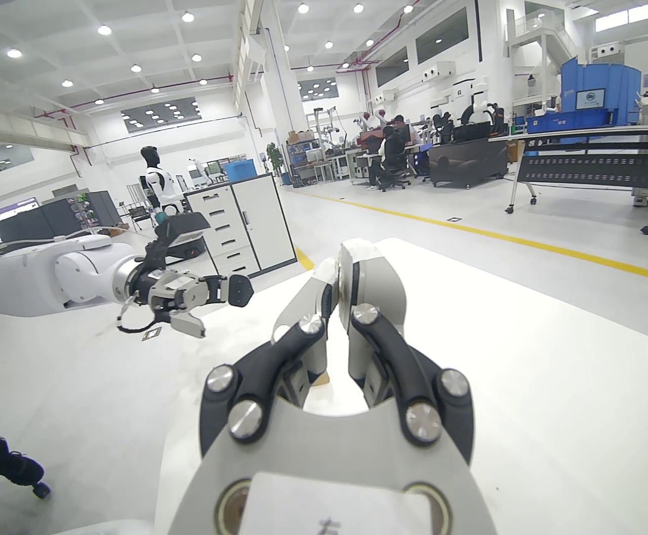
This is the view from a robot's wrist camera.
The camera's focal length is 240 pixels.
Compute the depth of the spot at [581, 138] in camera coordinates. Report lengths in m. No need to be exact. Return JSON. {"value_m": 1.9}
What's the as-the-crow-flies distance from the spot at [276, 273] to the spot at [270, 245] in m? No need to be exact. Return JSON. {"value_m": 0.3}
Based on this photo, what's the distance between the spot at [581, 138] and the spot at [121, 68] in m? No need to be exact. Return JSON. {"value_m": 7.5}
